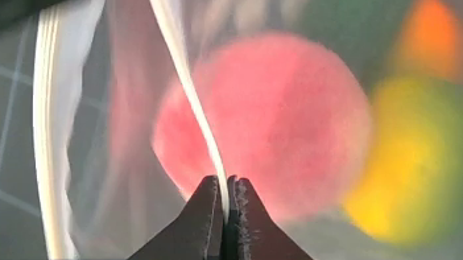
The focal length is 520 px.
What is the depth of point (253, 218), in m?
0.108
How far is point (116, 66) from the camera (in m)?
0.402
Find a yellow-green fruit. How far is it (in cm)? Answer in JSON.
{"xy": [413, 195], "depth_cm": 31.0}
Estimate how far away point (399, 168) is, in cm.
31.1
